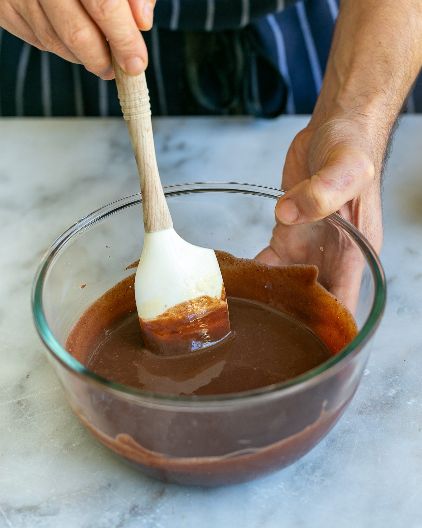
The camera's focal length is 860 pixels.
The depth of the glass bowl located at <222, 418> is 0.474 meters.
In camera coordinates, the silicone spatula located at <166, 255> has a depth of 0.594 meters.
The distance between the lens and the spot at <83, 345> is 0.608 meters.
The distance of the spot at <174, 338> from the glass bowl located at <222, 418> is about 0.139 meters.
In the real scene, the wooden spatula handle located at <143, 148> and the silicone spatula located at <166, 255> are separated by 0.078 meters, point to point.
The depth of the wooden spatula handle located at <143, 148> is 0.562 meters.
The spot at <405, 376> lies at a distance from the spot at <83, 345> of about 0.229 meters.
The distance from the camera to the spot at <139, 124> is 0.552 meters.
